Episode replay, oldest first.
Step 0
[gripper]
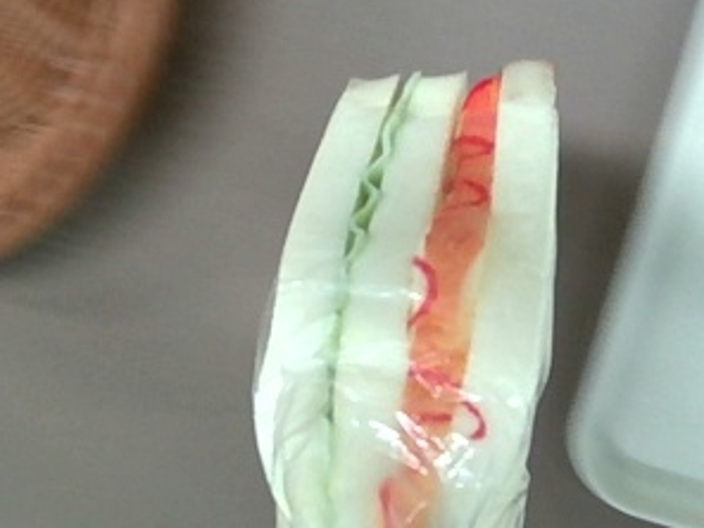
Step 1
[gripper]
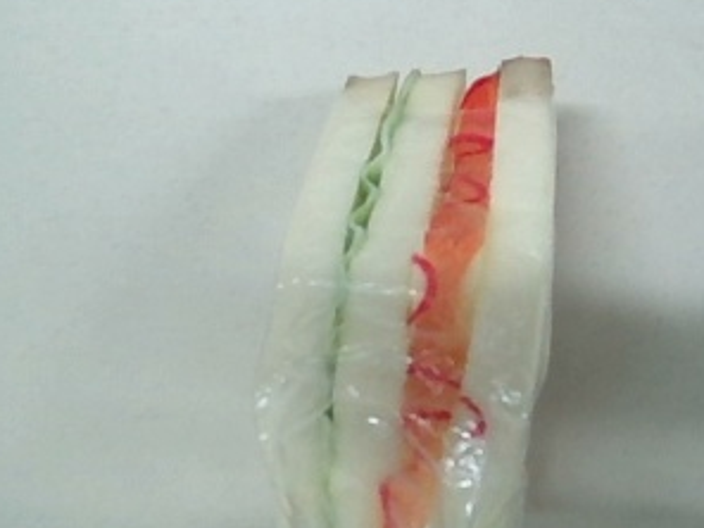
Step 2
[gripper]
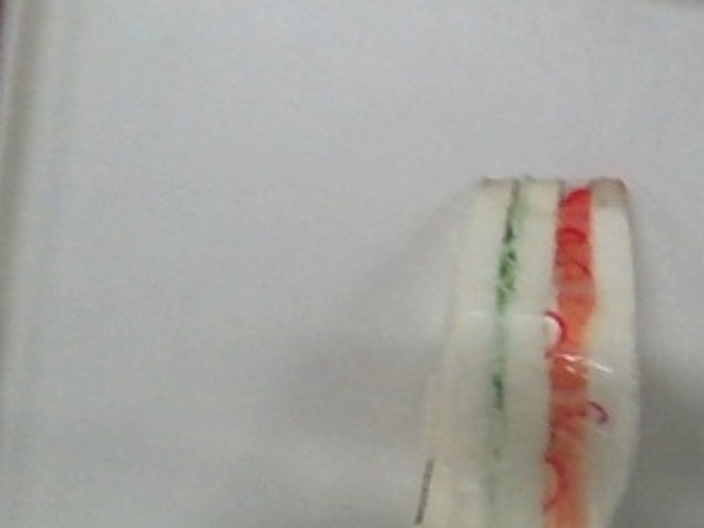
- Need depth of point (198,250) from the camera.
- Approximately 31.5 cm.
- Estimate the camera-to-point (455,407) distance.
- 24.6 cm from the camera.
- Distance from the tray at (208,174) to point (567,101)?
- The distance is about 12.0 cm.
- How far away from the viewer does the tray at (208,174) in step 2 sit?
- 31.2 cm.
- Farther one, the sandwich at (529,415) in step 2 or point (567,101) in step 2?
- point (567,101) in step 2
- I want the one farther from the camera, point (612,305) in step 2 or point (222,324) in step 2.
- I think point (222,324) in step 2.
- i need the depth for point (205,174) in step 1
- Its depth is about 24.8 cm.
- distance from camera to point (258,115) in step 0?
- Close to 36.1 cm.
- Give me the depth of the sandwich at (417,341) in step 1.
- Depth: 14.0 cm.
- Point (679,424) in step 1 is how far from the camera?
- Approximately 23.9 cm.
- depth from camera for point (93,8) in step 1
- Approximately 24.6 cm.
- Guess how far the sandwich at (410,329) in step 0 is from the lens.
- Maybe 15.0 cm.
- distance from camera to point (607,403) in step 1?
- Roughly 24.1 cm.
